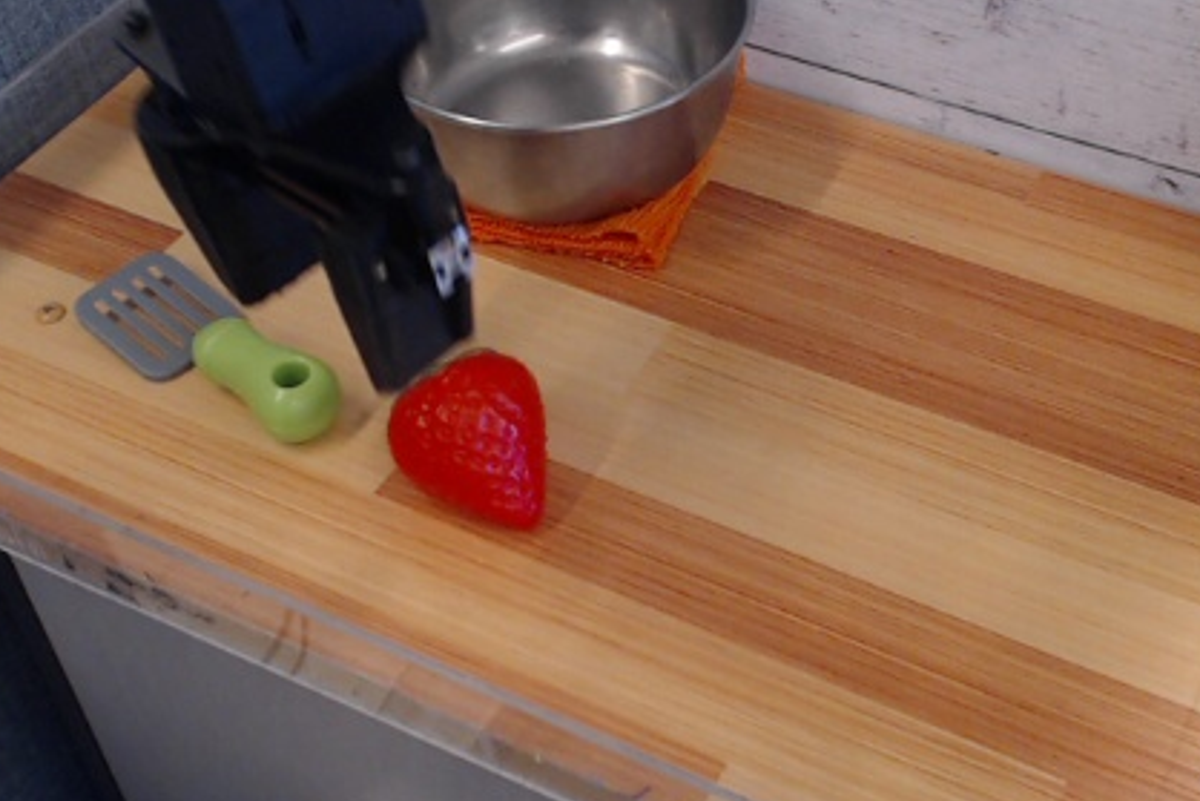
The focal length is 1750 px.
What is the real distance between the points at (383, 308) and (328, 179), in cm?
3.2
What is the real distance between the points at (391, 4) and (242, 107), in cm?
3.8
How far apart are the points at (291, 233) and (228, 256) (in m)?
0.018
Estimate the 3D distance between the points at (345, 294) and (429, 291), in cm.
2.1
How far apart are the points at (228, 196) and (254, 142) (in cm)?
5.0
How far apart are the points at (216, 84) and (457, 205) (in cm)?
5.3
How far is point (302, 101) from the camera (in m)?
0.352
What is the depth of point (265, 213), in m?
0.408
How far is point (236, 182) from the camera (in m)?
0.398
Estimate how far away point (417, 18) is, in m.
0.367
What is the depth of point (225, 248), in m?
0.403
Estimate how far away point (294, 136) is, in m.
0.347
